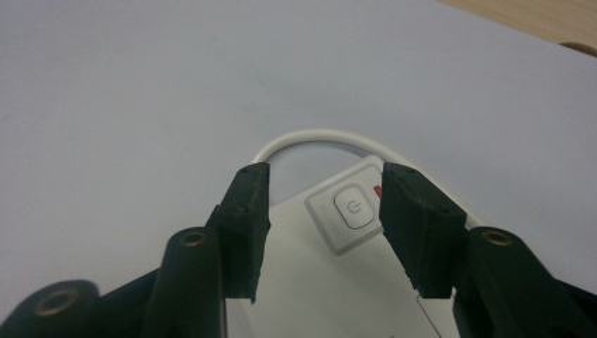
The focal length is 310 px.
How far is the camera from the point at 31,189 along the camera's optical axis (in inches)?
6.78

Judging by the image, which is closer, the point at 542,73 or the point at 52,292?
the point at 52,292

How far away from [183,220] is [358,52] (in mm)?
148

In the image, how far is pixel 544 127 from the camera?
6.74 inches

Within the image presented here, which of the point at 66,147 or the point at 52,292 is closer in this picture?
the point at 52,292

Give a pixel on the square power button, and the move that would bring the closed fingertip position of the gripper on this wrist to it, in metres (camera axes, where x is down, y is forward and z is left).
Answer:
(352,207), offset (0.010, 0.019, -0.015)

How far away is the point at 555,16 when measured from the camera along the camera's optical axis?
0.732ft

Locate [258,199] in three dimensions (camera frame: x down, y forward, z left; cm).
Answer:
(0.8, 8.0, 1.0)

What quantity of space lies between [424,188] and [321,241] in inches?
2.25

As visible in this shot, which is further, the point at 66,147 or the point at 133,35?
the point at 133,35

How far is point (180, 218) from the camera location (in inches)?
6.35

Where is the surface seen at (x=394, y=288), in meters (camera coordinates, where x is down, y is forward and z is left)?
(0.047, 0.120, -0.038)

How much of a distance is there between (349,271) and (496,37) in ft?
0.596

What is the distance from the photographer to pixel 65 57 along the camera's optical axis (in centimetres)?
21.0

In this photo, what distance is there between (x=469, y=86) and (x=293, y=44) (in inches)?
4.47

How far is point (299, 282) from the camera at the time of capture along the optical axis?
0.405 feet

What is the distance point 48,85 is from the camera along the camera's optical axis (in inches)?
7.93

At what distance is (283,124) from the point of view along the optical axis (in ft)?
0.593

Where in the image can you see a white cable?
[317, 133]
